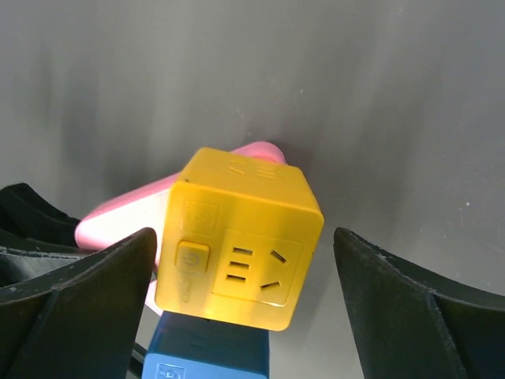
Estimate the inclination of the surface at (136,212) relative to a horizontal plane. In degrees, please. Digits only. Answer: 20
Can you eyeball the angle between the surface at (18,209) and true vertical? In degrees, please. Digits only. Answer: 60
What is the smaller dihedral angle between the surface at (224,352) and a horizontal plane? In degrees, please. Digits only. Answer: 84
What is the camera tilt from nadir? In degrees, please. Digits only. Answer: 29
